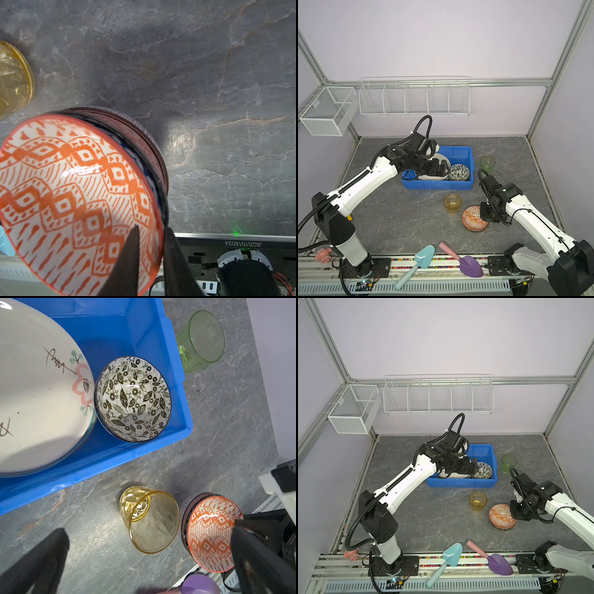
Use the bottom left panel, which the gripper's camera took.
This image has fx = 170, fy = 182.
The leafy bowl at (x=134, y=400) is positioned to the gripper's left.
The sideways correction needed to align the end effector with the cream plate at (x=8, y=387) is 7 inches to the left.
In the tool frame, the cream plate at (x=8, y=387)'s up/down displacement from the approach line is 2 inches up.
